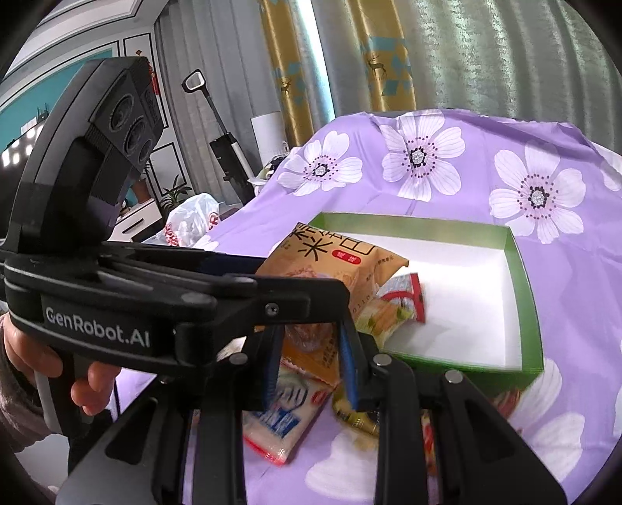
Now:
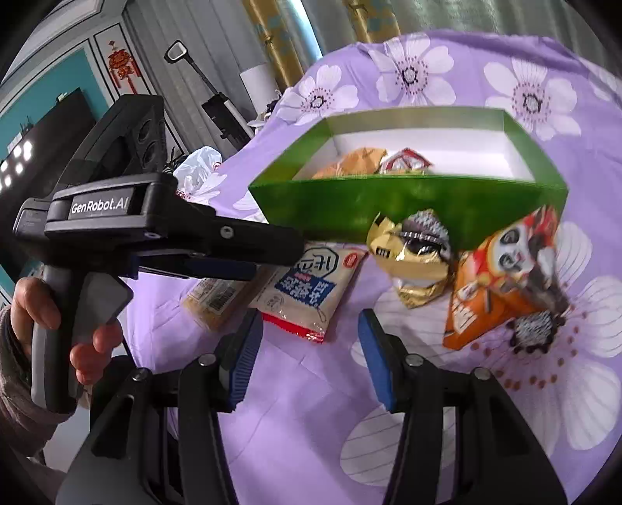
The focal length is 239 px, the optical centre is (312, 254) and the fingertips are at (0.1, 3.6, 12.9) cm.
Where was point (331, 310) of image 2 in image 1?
[293, 442]
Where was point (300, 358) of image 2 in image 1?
[263, 471]
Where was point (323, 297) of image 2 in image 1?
[287, 431]
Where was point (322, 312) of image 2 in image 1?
[284, 443]
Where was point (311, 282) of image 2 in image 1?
[278, 413]
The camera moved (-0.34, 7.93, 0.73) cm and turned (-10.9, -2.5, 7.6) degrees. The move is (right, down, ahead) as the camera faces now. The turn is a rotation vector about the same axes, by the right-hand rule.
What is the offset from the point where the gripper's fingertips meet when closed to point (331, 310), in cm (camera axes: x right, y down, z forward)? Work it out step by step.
Match in image 1: (293, 442)
Lens distortion: too large to triangulate
Depth by eye ≈ 16.0 cm
Right of the camera ≈ 1.3 cm
Down from the camera ≈ 3.9 cm
Offset = (right, down, depth) − fingertips = (1.3, 3.9, 16.0) − (0.1, 3.6, 12.9) = (1.2, 0.3, 3.1) cm
Is that point where the fingertips would close? no
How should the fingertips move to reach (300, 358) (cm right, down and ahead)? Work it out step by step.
Match in image 1: (263, 471)
Lens distortion: too large to triangulate
Depth by eye ≈ 15.0 cm
Right of the camera ≈ -0.8 cm
Down from the camera ≈ 7.0 cm
Offset = (right, down, depth) − fingertips = (-0.8, 7.0, 15.0) − (0.1, 3.6, 12.9) = (-0.9, 3.4, 2.1) cm
Is that point where the fingertips would close? no
